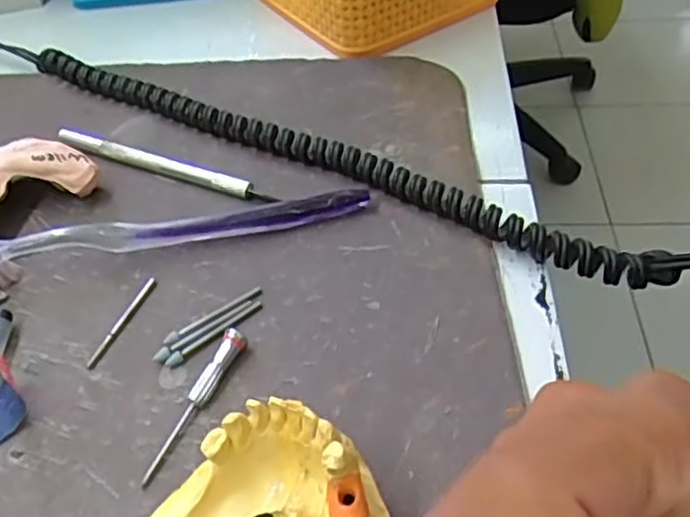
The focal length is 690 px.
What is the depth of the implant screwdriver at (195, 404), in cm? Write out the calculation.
Edges: (240, 332), (144, 488)
Physical size parallel to the image plane ≈ 6.2 cm
Size in the image = √((240 - 144)² + (488 - 332)²) = 183 px
Depth = focal length · physical size / size in the image = 690 · 6.2 / 183 = 23.4 cm
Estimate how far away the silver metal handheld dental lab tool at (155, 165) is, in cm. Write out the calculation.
Edges: (57, 133), (279, 200)
Physical size parallel to the image plane ≈ 11.2 cm
Size in the image = √((279 - 57)² + (200 - 133)²) = 232 px
Depth = focal length · physical size / size in the image = 690 · 11.2 / 232 = 33.3 cm
